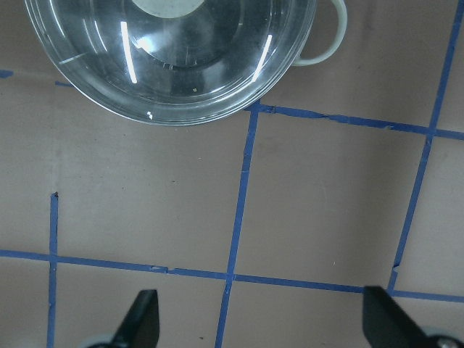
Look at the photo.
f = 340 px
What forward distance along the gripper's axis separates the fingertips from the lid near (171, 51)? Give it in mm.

Roughly 240 millimetres

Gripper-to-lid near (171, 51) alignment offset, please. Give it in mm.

Left by 84 millimetres and up by 177 millimetres

